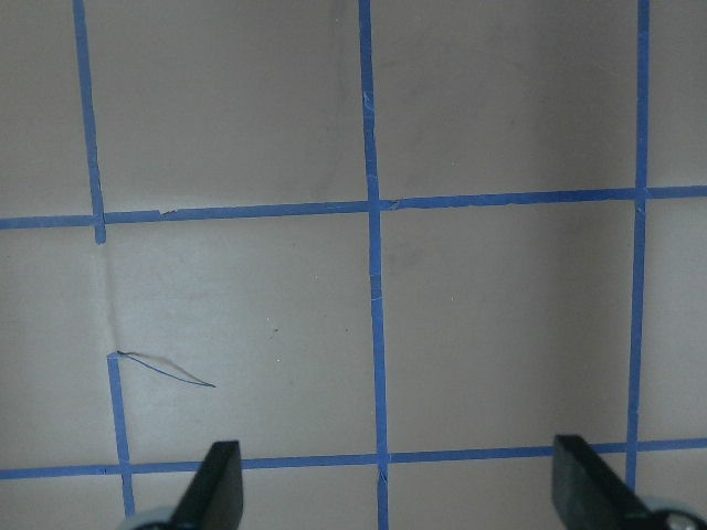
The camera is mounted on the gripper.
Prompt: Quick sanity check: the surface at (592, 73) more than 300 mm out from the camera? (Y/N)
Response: Y

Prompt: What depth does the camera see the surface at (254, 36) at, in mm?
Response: 435 mm

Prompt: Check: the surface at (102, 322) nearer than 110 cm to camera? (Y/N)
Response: Y

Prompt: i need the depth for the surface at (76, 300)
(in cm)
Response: 46.5 cm

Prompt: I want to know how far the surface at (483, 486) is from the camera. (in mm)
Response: 493 mm

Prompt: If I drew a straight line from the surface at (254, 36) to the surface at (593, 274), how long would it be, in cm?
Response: 36.6 cm

